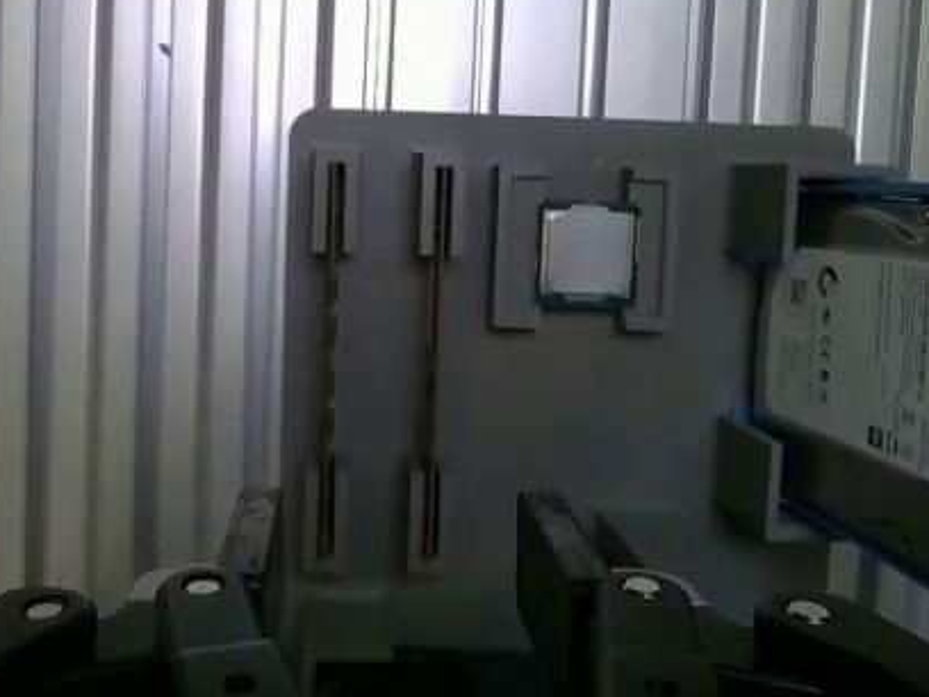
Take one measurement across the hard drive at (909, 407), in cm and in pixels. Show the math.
Actual span ~ 10.6 cm
Edges: (909, 185), (909, 568)
Apparent span = 568 - 185 = 383 px
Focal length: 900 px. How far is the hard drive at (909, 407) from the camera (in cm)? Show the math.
Depth = focal length * actual span / apparent span = 900 * 10.6 / 383 = 24.9 cm
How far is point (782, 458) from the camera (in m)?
0.304
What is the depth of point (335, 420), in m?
0.324
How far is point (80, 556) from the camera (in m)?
0.331
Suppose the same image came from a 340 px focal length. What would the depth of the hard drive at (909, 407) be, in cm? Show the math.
Depth = focal length * actual span / apparent span = 340 * 10.6 / 383 = 9.4 cm
